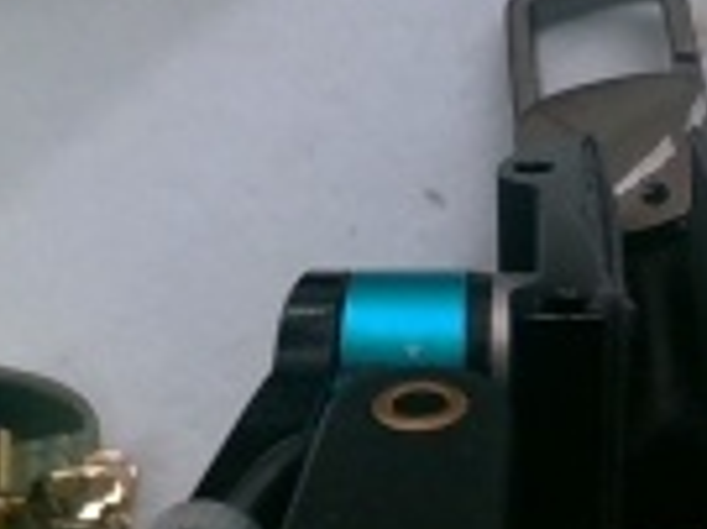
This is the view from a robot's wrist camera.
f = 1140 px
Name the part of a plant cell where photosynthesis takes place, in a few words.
The chloroplast
How much distance separates the camera from the point at (253, 138)?
Around 140 mm.
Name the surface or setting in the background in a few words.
A plain, pale greyish-white surface
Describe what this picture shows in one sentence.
A blurry close-up shows black mechanical parts with a shiny blue cylindrical section and a copper-coloured ring, beside a grey metal frame-like piece and a crinkled gold item, against a pale surface.
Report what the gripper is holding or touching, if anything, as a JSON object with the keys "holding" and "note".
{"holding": null, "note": "No object is clearly seen in the gripper's grasp; the view is blurry and partly cut off."}
Which one is closer to the lens, the point at (60, 290) or the point at (400, 306), in this image?
The point at (400, 306).
What's the camera depth reading for the point at (667, 133)?
Around 108 mm.
